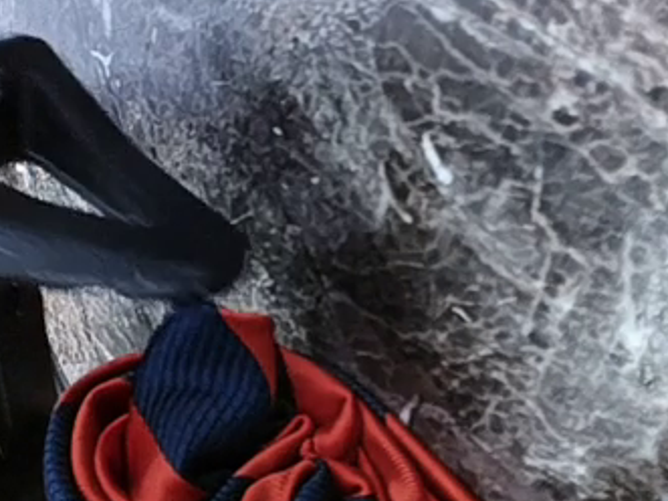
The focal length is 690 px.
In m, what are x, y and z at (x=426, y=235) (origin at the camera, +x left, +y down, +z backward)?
(-0.012, -0.002, -0.086)

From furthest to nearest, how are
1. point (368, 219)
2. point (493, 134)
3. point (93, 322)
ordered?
point (93, 322)
point (368, 219)
point (493, 134)

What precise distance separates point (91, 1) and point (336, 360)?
0.401 ft

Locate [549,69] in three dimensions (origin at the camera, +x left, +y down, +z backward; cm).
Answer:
(-2.2, -1.8, -6.6)

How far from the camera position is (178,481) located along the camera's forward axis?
0.291 ft

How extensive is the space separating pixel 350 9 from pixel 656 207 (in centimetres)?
4.9

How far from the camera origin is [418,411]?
0.10 metres

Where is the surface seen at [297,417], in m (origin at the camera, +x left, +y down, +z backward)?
(0.005, 0.024, -0.098)

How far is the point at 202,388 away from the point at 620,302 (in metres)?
0.06

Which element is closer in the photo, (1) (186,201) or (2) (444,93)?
(2) (444,93)

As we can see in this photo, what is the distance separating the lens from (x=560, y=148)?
67 millimetres

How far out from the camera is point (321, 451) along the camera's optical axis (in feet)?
0.31

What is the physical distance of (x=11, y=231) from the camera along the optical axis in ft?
0.30

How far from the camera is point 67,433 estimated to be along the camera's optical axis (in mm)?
95

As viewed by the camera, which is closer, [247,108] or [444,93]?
[444,93]

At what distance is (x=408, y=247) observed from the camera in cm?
9.0

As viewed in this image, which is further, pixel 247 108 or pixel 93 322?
pixel 93 322

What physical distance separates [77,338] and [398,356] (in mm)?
202

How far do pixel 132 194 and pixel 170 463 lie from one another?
0.143 feet

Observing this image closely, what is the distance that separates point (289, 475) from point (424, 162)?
0.148ft

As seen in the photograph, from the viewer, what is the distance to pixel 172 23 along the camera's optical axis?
5.20 inches

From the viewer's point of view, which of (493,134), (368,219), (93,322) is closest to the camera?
(493,134)

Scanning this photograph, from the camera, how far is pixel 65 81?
0.416ft
